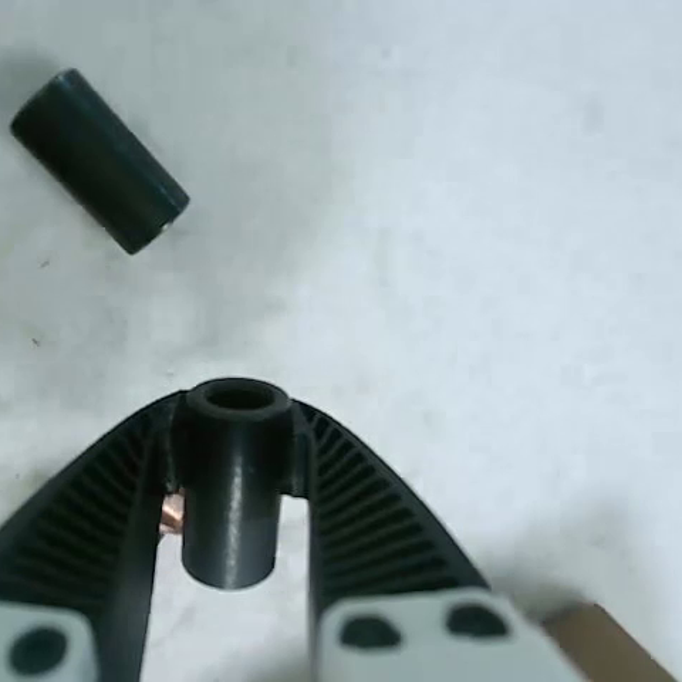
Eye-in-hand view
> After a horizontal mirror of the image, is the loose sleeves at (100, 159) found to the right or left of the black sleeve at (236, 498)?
right
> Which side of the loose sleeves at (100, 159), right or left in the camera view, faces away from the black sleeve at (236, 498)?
left
